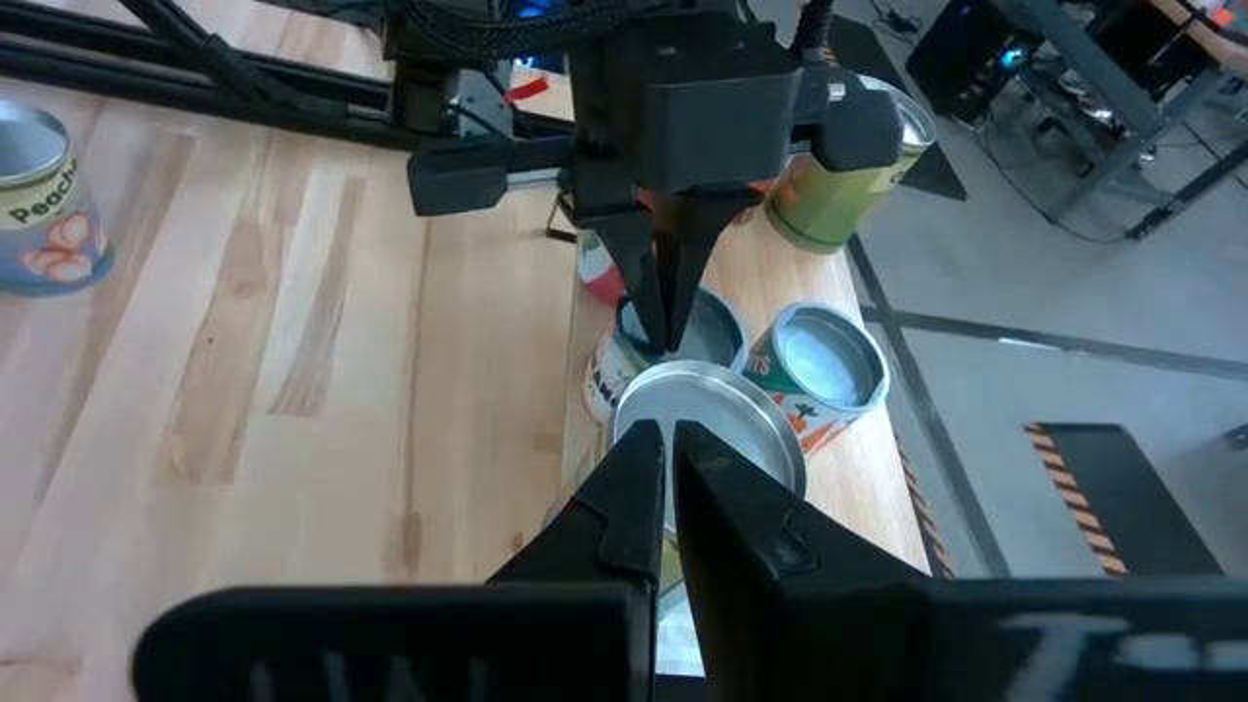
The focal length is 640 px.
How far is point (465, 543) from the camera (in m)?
0.401
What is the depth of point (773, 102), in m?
0.175
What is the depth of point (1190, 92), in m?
2.476
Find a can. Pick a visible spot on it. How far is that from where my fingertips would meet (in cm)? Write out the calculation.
Where the fingertips would meet: pixel (680, 460), depth: about 10.9 cm
Can: pixel (53, 242), depth: about 37.9 cm
Ahead = object depth - fingertip depth = 37.9 - 10.9 = 27.0 cm
Right of the fingertips: about -35.0 cm
Down from the fingertips: about -8.4 cm
Straight-line distance = sqrt(ahead^2 + right^2 + down^2) = sqrt(27.0^2 + (-35.0)^2 + (-8.4)^2) = 45.0 cm
